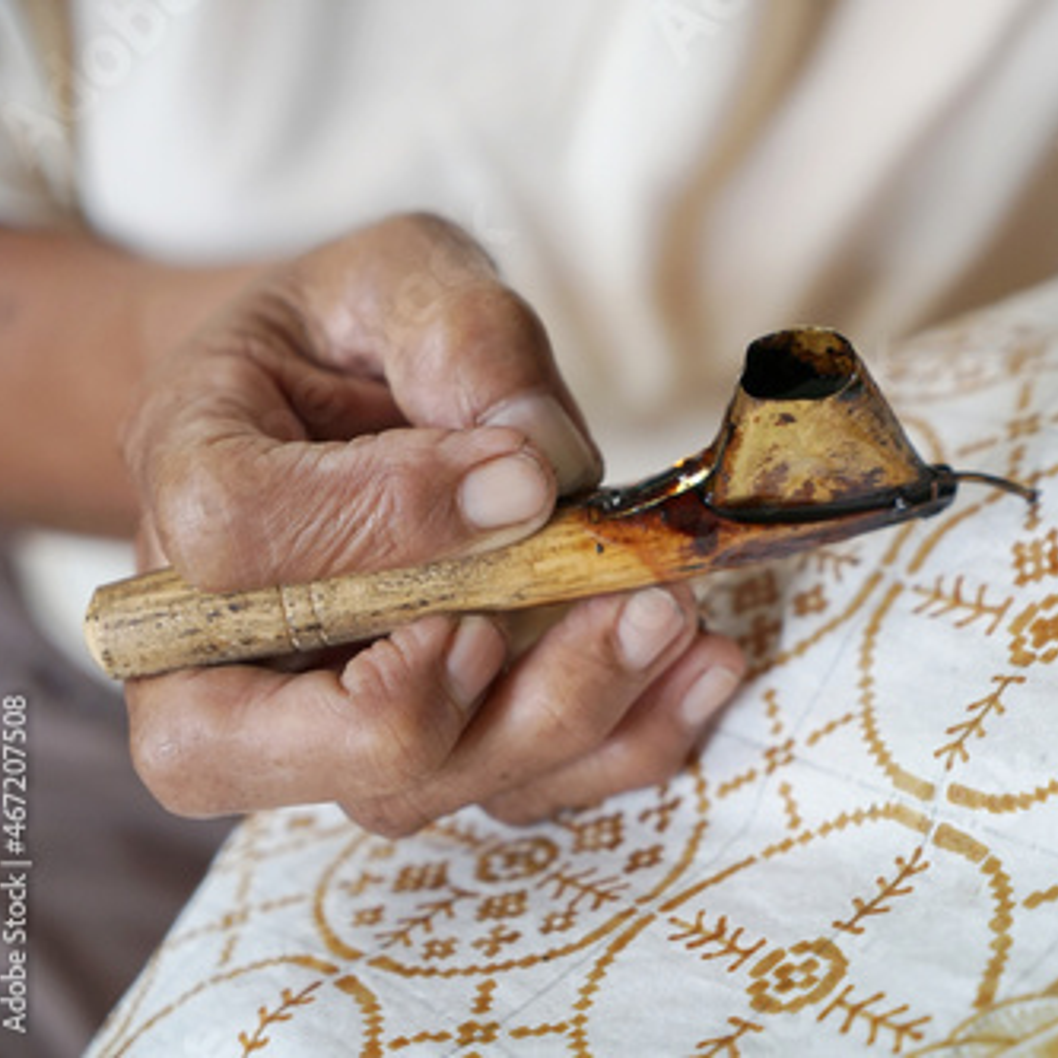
Longest visible extent of the canting batik tool at (595,538)? [metres] Just the number.
0.144
Where along the depth axis is the canting batik tool at (595,538), counting from the camera? [metres] Just the number.
0.305
